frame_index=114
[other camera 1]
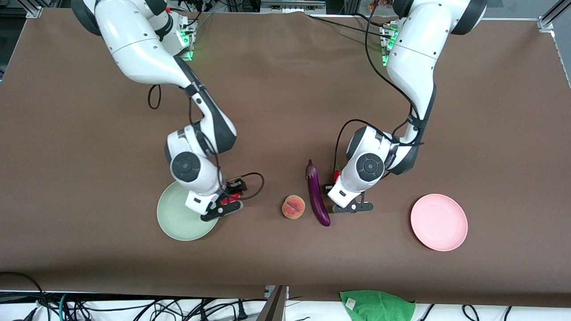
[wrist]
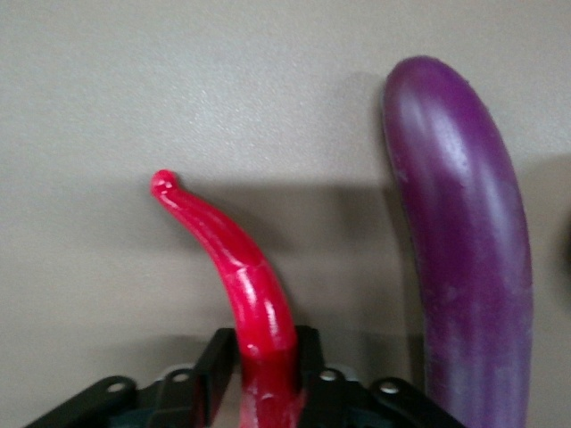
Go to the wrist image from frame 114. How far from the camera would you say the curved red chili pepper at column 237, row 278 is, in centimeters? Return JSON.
{"answer_cm": 13.4}
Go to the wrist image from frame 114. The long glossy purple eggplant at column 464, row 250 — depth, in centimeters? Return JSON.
{"answer_cm": 11.6}
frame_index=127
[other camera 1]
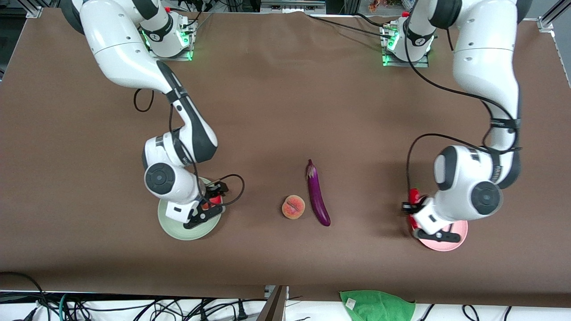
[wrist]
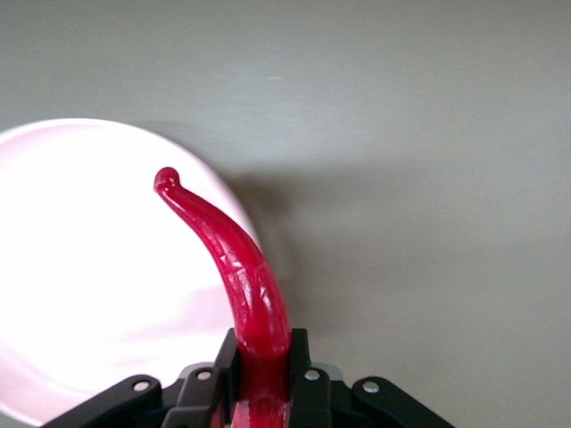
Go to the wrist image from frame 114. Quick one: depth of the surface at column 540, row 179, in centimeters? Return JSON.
{"answer_cm": 15.2}
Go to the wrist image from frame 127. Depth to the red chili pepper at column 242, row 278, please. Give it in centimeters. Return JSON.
{"answer_cm": 13.0}
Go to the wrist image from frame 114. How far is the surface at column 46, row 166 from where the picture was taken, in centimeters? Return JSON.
{"answer_cm": 13.9}
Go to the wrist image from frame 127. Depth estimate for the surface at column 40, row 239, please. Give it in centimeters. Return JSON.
{"answer_cm": 21.7}
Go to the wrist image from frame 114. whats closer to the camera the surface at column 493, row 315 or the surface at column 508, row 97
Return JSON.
{"answer": "surface at column 493, row 315"}
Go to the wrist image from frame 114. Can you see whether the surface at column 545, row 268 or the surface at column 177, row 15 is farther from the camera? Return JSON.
{"answer": "surface at column 545, row 268"}
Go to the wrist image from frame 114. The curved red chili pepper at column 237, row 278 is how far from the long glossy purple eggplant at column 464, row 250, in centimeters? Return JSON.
{"answer_cm": 8.2}
